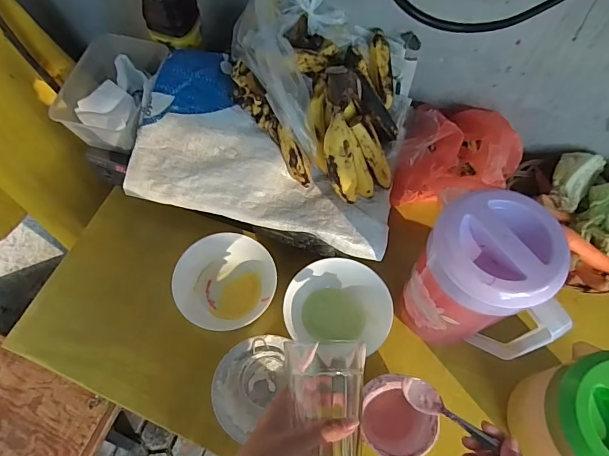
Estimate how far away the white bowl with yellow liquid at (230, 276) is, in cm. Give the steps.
Endpoints: (171, 282), (277, 282)
True span ~ 15.6 cm
Span in pixels = 277 - 171 = 106 px
Focal length ~ 420 px
Distance = focal length * true span / span in pixels = 420 * 15.6 / 106 = 61.8 cm
